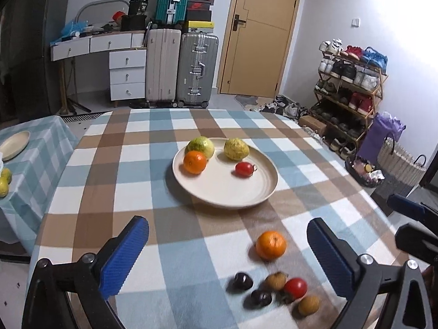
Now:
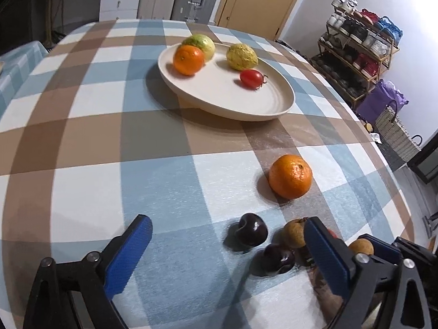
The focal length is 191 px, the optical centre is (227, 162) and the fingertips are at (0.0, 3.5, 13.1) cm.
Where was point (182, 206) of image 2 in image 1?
[199, 270]
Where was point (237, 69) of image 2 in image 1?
[234, 160]
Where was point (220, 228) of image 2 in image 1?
[224, 281]
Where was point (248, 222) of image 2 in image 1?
[238, 277]
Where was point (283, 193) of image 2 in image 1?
[265, 257]
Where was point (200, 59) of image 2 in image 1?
[203, 162]
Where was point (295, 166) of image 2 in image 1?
[271, 239]
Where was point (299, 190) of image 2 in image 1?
[274, 254]
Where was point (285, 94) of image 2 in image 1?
[272, 176]
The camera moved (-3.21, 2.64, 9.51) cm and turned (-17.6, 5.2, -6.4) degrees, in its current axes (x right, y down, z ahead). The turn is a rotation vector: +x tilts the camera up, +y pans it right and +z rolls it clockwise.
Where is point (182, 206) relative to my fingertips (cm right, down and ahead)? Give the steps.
Match in image 1: (199, 270)
Lens distortion: too large to triangulate
Depth by eye ≈ 14.2 cm
Right of the camera ≈ -3.5 cm
Down from the camera ≈ 3.4 cm
Offset = (right, down, depth) - fingertips = (-3.5, 3.4, 14.2) - (0.0, 3.5, 13.1) = (-3.5, -0.1, 1.1) cm
Would closing now pinch that exact spot? maybe
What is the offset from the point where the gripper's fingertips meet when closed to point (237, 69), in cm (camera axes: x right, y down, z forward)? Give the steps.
Match in image 1: (234, 160)
Lens distortion: too large to triangulate
Depth by eye ≈ 29.0 cm
Right of the camera ≈ 1.6 cm
Down from the camera ≈ -15.3 cm
Offset = (right, down, depth) - fingertips = (1.6, -15.3, 29.0) - (0.0, 3.5, 13.1) = (1.6, -18.8, 15.9) cm
Would closing now pinch that exact spot? no
